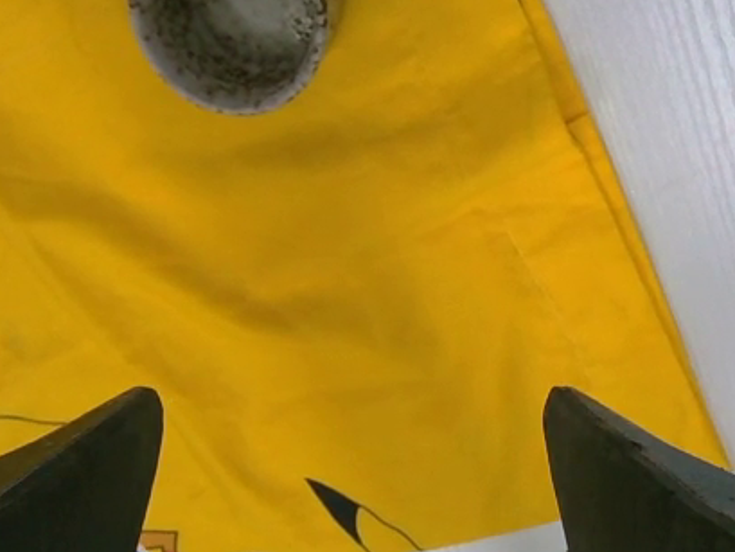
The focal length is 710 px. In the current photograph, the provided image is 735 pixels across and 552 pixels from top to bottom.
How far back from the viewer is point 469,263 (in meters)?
0.315

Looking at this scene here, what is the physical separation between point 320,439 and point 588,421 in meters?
0.285

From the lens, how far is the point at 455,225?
306 millimetres

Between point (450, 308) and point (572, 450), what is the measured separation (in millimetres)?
201

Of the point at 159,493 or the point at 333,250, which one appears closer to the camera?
the point at 333,250

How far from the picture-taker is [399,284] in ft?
1.076

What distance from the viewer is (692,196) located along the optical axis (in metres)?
0.282

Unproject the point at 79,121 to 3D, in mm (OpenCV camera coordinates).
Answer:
(-129, -69, 318)

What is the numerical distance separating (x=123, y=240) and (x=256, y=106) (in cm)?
12.4

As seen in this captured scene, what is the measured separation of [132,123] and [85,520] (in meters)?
0.241

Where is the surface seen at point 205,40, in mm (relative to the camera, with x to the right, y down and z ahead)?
(-64, -93, 280)

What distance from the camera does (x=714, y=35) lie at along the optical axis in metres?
0.251

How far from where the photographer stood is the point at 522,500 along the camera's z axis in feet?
1.268

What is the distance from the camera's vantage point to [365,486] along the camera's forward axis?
0.403m

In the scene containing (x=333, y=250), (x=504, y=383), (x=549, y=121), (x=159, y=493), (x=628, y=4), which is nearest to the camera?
(x=628, y=4)

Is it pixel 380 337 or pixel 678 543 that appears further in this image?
pixel 380 337

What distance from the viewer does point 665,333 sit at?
0.313 meters

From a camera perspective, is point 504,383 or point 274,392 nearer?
point 504,383

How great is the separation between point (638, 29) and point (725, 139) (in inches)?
2.16

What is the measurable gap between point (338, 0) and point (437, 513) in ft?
0.931

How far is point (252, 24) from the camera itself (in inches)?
10.90

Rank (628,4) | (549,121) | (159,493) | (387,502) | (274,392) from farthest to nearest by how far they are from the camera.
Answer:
(159,493)
(387,502)
(274,392)
(549,121)
(628,4)

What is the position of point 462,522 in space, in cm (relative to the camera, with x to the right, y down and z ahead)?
(5.5, 14.3, 40.5)
